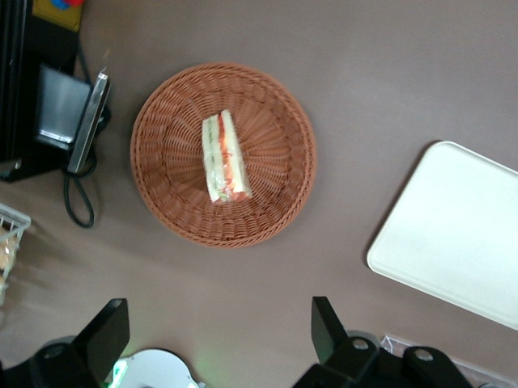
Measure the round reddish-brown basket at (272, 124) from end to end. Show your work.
Actual span ≈ 28.9 cm
Edge pixels: (131, 155), (315, 155)
Span in the image = 315 - 131 = 184 px
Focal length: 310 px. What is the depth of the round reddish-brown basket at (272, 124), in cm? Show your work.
Distance from the camera = focal length · actual span / span in the image = 310 · 28.9 / 184 = 48.7 cm
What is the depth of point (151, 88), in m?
0.520
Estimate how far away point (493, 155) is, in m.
0.532
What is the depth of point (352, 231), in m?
0.579
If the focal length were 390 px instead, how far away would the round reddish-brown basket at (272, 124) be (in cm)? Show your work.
Distance from the camera = focal length · actual span / span in the image = 390 · 28.9 / 184 = 61.3 cm
